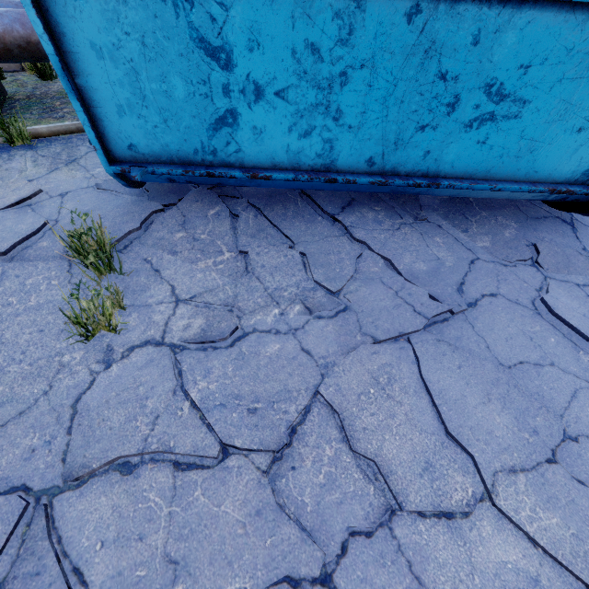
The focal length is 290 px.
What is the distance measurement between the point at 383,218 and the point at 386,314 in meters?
1.48

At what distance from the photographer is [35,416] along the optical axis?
190 centimetres

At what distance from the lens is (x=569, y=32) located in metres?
2.00

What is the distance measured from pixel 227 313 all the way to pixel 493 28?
2.75 meters

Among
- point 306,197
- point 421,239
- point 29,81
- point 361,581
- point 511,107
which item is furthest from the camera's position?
point 29,81

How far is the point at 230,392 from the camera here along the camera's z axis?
6.59 feet

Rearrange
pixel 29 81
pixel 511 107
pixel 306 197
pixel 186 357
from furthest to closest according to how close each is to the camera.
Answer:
pixel 29 81, pixel 306 197, pixel 511 107, pixel 186 357

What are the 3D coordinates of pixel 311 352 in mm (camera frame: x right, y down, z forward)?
(134, 454, 2324)

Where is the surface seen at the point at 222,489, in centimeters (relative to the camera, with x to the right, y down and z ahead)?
(-40, 109, 165)

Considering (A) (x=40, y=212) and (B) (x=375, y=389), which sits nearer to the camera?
(B) (x=375, y=389)

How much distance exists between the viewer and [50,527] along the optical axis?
155 cm

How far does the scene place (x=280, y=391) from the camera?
80.9 inches

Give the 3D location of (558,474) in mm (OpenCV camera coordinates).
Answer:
(1634, 1115, 1825)

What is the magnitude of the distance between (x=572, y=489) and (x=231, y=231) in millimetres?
3359

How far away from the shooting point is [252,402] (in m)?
1.97

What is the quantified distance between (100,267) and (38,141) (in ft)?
11.2

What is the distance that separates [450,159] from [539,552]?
2.89 m

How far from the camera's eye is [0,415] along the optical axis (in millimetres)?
1878

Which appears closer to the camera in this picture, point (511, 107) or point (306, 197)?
point (511, 107)

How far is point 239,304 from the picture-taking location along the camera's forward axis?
2576 millimetres

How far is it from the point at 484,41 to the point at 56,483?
3904 millimetres

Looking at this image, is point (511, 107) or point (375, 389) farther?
point (511, 107)

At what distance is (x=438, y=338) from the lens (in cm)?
244
